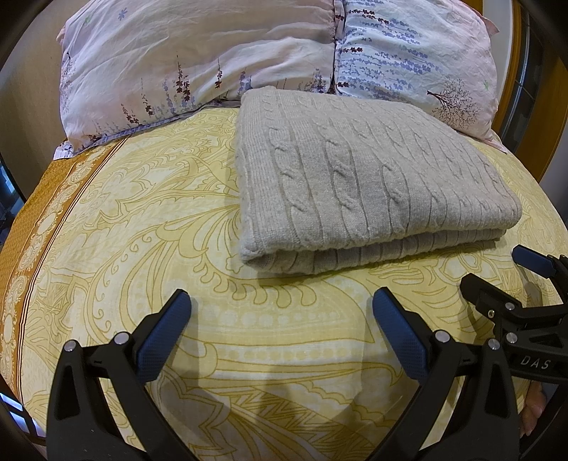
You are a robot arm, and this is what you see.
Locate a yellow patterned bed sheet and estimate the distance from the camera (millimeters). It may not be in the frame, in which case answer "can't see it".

[178, 220], 149 millimetres

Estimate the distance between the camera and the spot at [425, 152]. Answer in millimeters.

134

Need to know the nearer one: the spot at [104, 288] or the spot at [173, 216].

spot at [104, 288]

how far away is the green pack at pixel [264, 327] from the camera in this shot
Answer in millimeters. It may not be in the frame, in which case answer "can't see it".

can't see it

